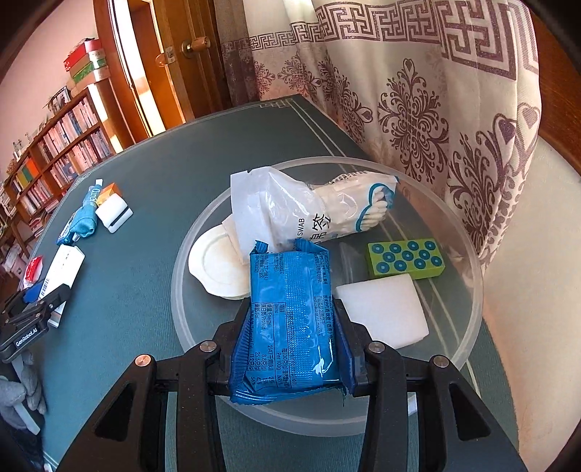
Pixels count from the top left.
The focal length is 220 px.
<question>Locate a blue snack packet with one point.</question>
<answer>291,320</answer>
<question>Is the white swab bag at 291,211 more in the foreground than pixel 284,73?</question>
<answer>Yes.</answer>
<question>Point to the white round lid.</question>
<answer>218,269</answer>
